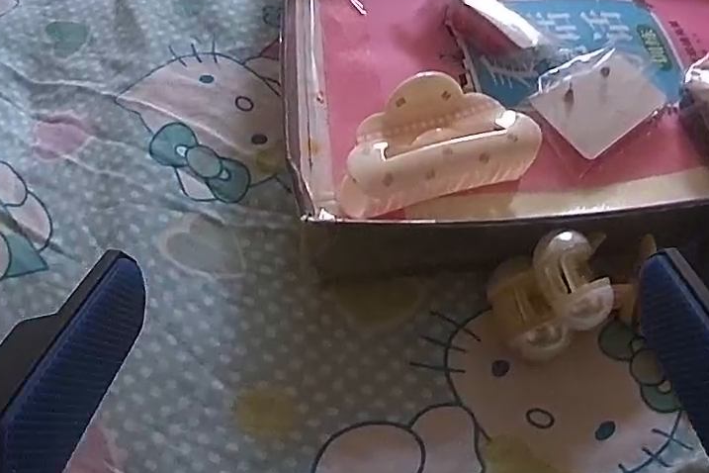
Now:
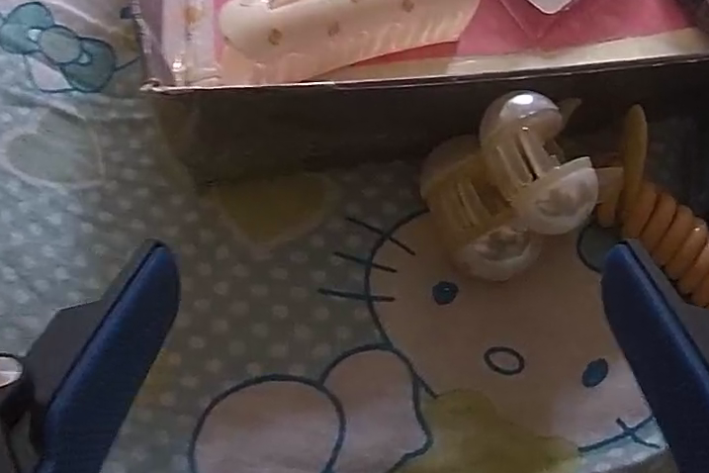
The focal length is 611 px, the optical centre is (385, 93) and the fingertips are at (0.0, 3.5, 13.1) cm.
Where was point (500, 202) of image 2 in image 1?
[544, 306]
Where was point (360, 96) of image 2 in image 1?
[450, 231]
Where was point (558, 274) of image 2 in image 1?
[582, 359]
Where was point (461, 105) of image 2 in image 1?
[520, 236]
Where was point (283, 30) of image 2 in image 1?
[394, 175]
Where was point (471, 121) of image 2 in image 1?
[526, 247]
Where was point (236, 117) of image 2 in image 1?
[363, 240]
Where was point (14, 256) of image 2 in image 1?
[175, 327]
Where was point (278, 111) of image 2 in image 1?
[392, 238]
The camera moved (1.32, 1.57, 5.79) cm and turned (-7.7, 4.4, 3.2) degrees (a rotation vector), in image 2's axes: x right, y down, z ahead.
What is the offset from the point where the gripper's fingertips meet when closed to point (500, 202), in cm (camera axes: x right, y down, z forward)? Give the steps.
In image 1: (544, 306)
Lens distortion: too large to triangulate
Depth by eye ≈ 13.5 cm
Right of the camera = (x - centre x) * depth / focal length = (500 - 385) * 13.5 / 611 = 2.5 cm
Down from the camera = (y - centre y) * depth / focal length = (202 - 93) * 13.5 / 611 = 2.4 cm
From the fingertips = (right, down, depth) - fingertips = (2.5, 2.4, 13.5) - (0.0, 3.5, 13.1) = (2.5, -1.1, 0.4) cm
Would closing now pinch that exact spot? maybe
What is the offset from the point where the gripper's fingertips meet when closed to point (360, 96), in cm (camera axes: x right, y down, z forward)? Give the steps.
In image 1: (450, 231)
Lens distortion: small
Without the rotation = (450, 231) rotated by (7.7, -4.4, -3.2) degrees = (407, 144)
Parallax in y = 144 - 96 = 48 px
Pixels from centre = 144 - 93 = 51 px
Depth = (focal length * move down - pixels from centre * move ahead) / parallax = (611 * 1.57 - 51 * 5.79) / 48 = (959.27 - 295.29) / 48 = 663.98 / 48 = 13.8 cm
Right of the camera = (x - centre x) * depth / focal length = (360 - 385) * 13.8 / 611 = -0.6 cm
Down from the camera = (y - centre y) * depth / focal length = (96 - 93) * 13.8 / 611 = 0.1 cm
From the fingertips = (right, down, depth) - fingertips = (-0.6, 0.1, 13.8) - (0.0, 3.5, 13.1) = (-0.6, -3.4, 0.7) cm
Would closing now pinch that exact spot? no
